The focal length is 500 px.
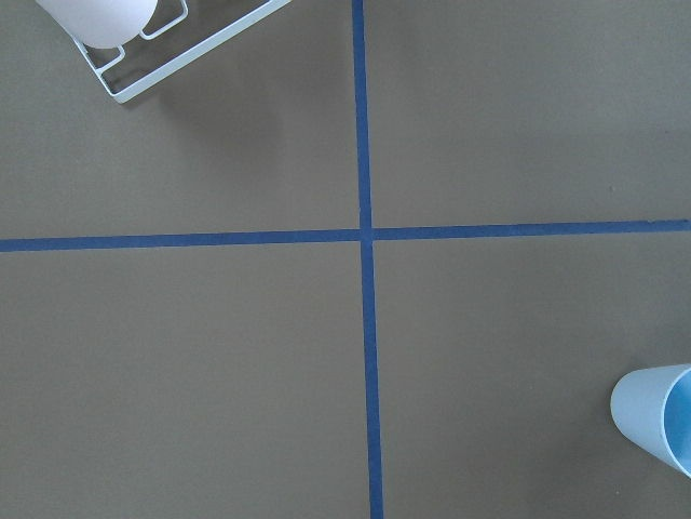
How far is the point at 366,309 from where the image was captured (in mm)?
402

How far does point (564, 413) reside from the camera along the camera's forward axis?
15.43 inches

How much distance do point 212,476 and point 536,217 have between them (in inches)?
12.92

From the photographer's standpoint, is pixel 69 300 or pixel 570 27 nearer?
pixel 69 300

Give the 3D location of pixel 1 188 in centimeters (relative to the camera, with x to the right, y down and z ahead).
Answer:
(-28.5, -6.1, 41.4)

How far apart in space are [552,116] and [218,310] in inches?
12.62

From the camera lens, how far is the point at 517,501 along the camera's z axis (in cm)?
38.4

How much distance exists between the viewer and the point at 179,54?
427 millimetres

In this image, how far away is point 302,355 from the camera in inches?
15.63

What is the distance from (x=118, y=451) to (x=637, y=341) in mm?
417

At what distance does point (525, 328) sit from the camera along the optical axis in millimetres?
401

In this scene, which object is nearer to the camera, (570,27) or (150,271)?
(150,271)

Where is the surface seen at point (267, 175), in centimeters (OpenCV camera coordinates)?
(-6.5, -7.2, 41.6)

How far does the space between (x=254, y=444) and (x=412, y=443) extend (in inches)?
4.83

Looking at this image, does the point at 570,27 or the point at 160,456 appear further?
the point at 570,27

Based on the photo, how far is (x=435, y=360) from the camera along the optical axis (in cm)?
39.7

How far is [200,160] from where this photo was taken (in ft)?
1.370

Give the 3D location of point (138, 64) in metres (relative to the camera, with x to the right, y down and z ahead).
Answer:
(-0.176, -0.168, 0.427)

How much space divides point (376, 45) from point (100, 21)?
21.5 cm

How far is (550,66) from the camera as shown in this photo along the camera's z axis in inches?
16.91

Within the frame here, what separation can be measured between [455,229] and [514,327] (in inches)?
3.57
